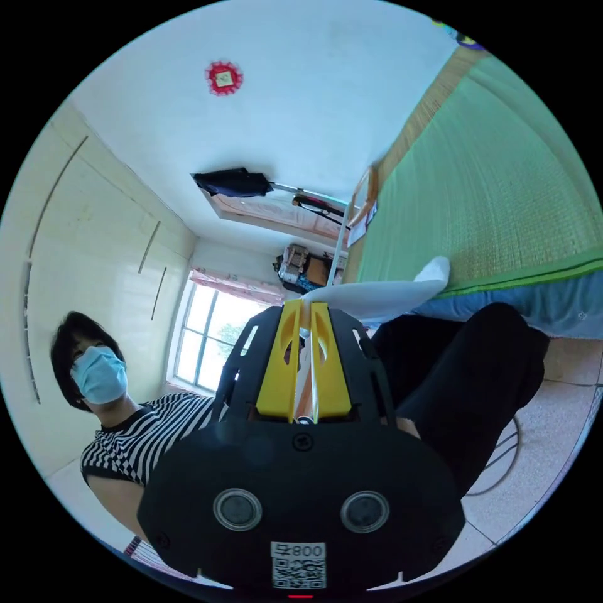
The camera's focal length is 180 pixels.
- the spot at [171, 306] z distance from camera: 3.590 m
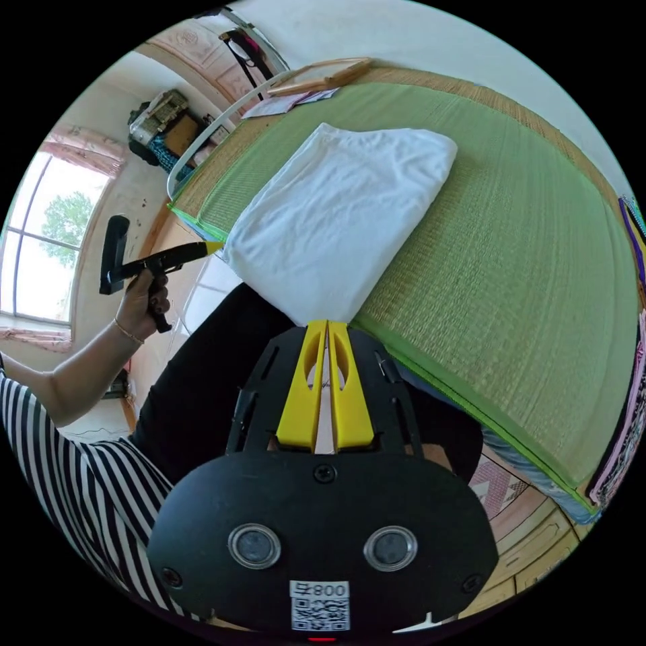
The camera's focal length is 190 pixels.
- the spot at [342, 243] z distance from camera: 0.331 m
